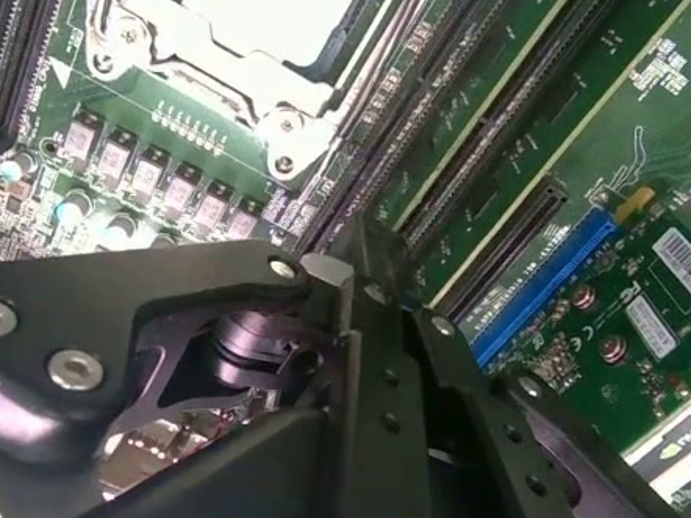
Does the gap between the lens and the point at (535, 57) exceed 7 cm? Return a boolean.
true
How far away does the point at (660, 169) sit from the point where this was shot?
17.6 cm
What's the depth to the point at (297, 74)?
16.2 cm
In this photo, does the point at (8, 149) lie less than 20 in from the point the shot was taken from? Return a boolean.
true
